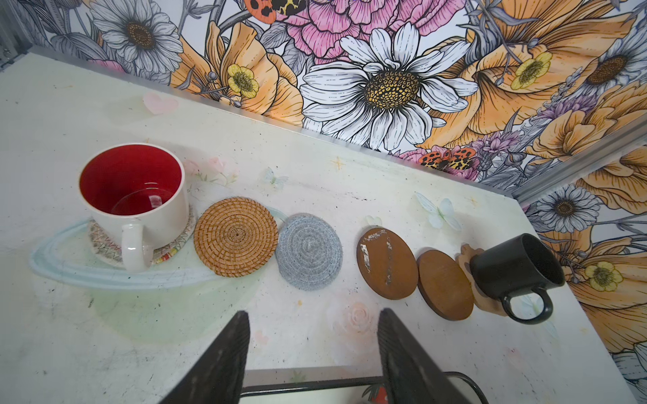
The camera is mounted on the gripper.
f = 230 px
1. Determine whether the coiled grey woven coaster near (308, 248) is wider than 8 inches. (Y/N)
N
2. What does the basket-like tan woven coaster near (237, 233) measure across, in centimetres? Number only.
10.6
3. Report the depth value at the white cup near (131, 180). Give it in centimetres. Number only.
26.4
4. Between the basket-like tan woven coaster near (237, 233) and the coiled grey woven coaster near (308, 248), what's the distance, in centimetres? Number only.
10.4
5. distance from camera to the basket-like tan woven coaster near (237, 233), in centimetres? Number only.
31.1
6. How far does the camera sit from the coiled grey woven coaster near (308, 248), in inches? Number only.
13.2
